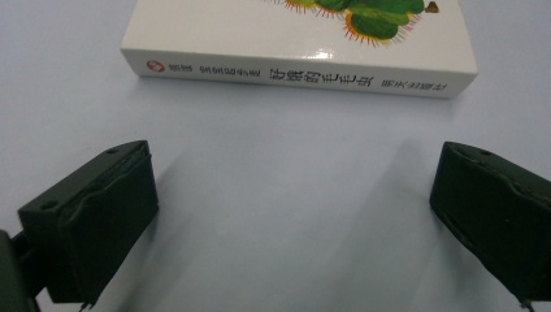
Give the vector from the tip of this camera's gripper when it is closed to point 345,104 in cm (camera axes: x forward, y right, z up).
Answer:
(0.0, 1.8, 2.2)

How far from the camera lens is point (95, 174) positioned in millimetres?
64

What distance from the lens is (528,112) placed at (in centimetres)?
11.2

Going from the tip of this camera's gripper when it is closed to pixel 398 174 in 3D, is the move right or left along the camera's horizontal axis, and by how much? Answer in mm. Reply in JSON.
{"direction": "right", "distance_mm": 34}

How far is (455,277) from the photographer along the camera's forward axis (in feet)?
0.287

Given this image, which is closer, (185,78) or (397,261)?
(397,261)

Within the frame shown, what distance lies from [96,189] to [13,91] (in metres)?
0.088

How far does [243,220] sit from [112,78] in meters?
0.080

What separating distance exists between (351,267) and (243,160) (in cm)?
5.0

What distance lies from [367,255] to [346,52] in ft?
0.231

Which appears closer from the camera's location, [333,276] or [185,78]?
[333,276]

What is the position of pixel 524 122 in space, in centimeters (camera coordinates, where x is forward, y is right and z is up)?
(11.0, 9.8, 1.3)

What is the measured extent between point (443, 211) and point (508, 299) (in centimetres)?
3.6

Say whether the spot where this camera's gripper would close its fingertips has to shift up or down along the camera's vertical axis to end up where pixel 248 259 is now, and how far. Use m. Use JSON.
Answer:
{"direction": "down", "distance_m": 0.030}

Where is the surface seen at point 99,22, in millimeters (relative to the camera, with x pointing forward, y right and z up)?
(127, -80, 61)

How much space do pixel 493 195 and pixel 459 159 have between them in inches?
0.49

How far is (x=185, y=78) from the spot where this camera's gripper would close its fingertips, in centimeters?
5.8

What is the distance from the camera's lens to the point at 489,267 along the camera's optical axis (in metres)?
0.067

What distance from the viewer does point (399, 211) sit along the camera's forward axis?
9.5 cm

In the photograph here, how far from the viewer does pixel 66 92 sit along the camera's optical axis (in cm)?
11.2

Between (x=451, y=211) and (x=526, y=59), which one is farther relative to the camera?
(x=526, y=59)

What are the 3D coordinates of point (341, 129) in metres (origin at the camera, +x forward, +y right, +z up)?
(0.107, 0.025, 0.010)

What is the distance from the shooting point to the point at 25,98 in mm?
110

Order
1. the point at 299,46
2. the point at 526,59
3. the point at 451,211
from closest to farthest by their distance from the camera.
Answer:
1. the point at 451,211
2. the point at 299,46
3. the point at 526,59

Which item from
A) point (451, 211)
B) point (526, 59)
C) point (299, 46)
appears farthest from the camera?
point (526, 59)

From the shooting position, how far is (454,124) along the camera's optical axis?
10.9 cm

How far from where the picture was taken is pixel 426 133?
0.352ft
